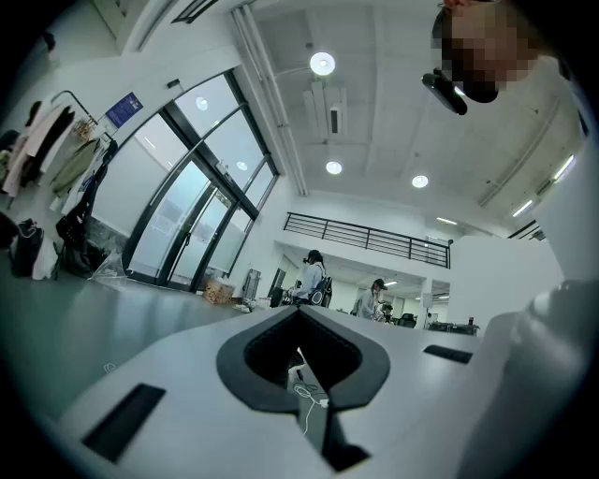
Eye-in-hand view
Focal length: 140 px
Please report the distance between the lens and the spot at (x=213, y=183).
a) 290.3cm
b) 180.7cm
a
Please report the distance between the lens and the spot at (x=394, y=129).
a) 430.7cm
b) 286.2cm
b
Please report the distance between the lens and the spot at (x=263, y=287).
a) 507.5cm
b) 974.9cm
a
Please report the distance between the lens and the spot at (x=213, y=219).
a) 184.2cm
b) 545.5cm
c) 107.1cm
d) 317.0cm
d
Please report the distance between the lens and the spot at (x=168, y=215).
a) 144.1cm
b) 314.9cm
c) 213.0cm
c
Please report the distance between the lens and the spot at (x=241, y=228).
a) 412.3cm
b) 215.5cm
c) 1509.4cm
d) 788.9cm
a
